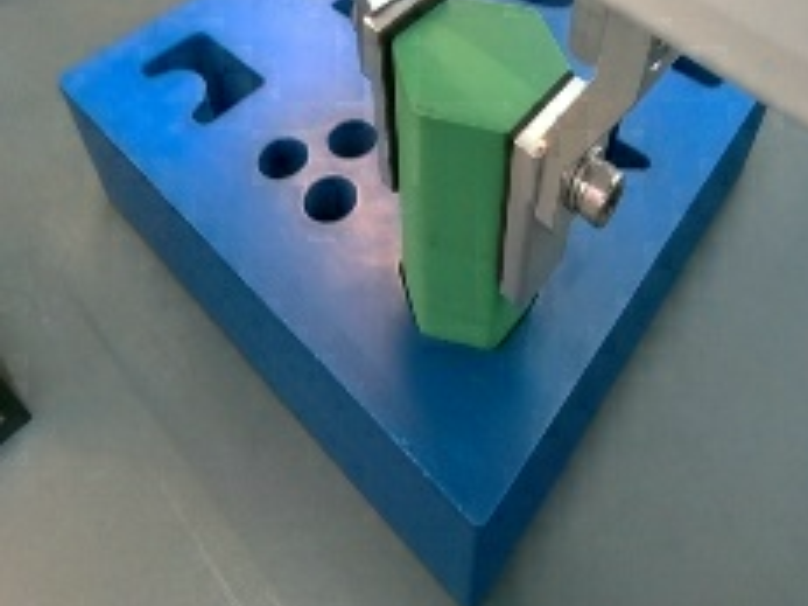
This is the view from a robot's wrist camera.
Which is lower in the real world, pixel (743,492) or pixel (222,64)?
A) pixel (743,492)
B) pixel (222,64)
A)
